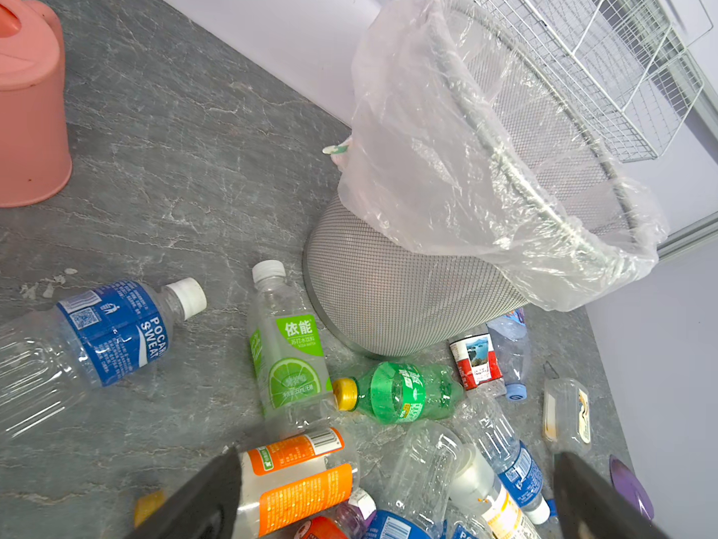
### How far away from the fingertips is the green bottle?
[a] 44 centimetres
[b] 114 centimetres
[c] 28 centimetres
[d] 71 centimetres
[c]

